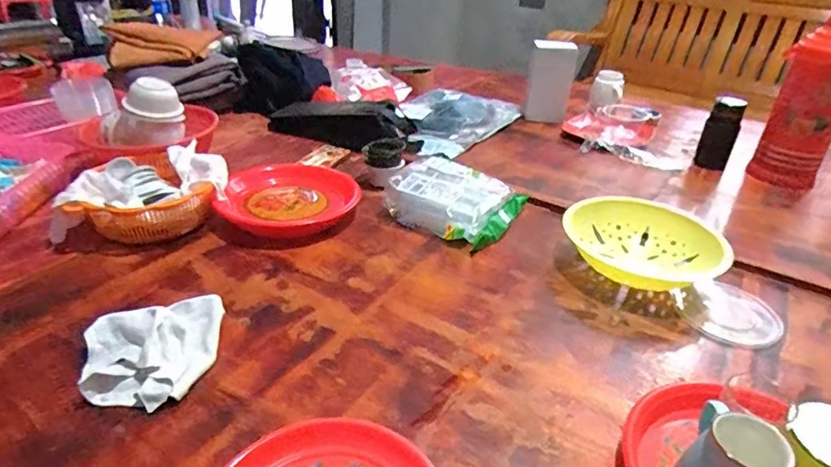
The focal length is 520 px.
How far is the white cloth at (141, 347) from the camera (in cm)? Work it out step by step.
Opposite edges: (81, 372), (218, 346)
Physical size ≈ 17.3 cm
Apparent size = √((218 - 81)² + (372 - 346)²) = 139 px
Distance = focal length · physical size / apparent size = 520 · 17.3 / 139 = 64.7 cm
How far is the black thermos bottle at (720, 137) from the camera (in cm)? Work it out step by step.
Opposite edges: (733, 96), (707, 169)
Physical size ≈ 17.8 cm
Apparent size = √((733 - 707)² + (169 - 96)²) = 77 px
Distance = focal length · physical size / apparent size = 520 · 17.8 / 77 = 120.2 cm
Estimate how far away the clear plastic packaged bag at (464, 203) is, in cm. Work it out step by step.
Opposite edges: (390, 178), (510, 226)
Physical size ≈ 24.3 cm
Apparent size = √((510 - 390)² + (226 - 178)²) = 129 px
Distance = focal length · physical size / apparent size = 520 · 24.3 / 129 = 98.0 cm
